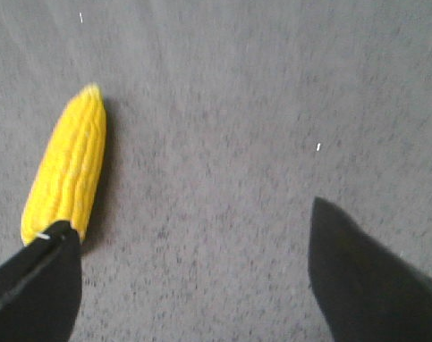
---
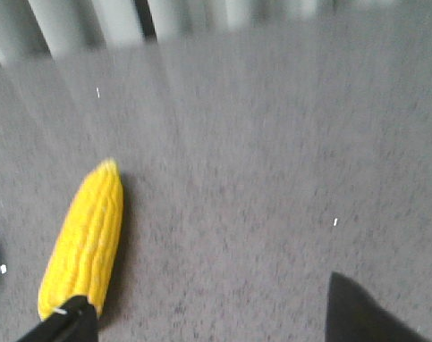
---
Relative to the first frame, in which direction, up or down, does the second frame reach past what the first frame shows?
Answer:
up
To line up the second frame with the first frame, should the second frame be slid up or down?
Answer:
up
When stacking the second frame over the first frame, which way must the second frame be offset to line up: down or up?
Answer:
up
